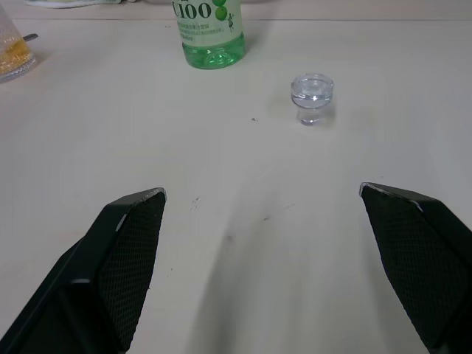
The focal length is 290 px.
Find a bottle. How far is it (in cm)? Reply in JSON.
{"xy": [210, 23], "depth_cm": 25.3}
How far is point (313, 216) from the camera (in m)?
0.164
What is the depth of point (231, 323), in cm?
13.1
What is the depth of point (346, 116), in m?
0.216
